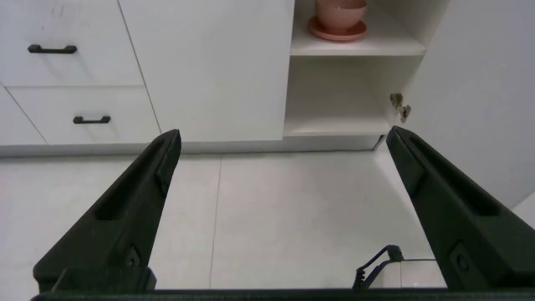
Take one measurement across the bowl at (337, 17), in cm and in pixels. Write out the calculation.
True span ≈ 12.3 cm
Edge pixels: (317, 17), (362, 17)
Span in the image = 362 − 317 = 45 px
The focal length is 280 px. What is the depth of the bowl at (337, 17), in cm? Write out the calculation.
Distance from the camera = focal length × true span / span in the image = 280 × 12.3 / 45 = 76.5 cm
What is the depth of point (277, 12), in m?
0.642
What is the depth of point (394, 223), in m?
0.838
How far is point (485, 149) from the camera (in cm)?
61.6
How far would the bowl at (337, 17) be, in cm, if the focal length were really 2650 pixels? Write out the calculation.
Distance from the camera = focal length × true span / span in the image = 2650 × 12.3 / 45 = 724.3 cm
